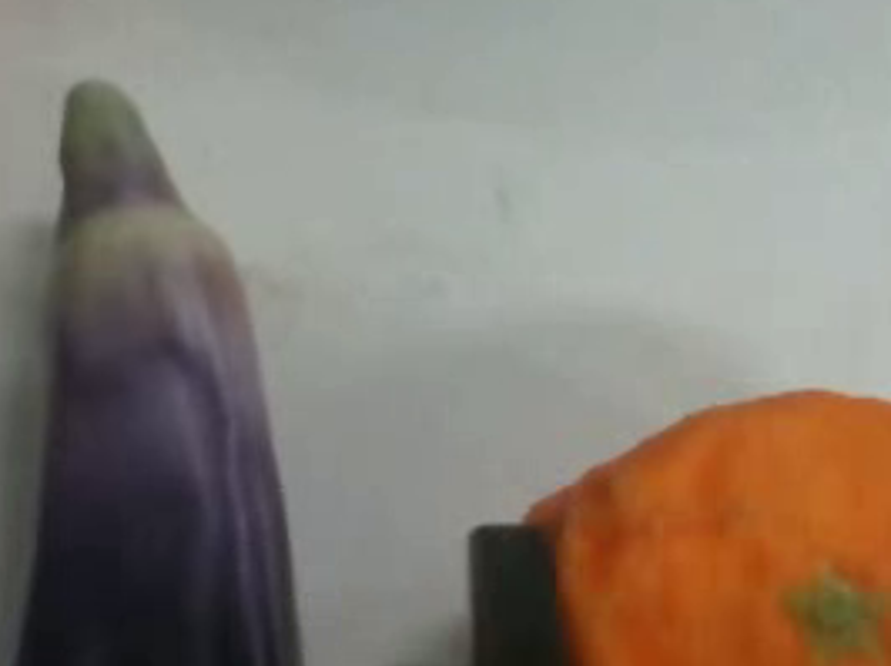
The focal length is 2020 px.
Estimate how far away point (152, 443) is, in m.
0.19
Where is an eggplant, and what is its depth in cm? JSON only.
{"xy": [152, 473], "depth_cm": 19.2}
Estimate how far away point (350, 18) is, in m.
0.26
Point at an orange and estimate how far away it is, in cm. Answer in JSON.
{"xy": [815, 657], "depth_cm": 15.6}
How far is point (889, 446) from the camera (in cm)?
17.1
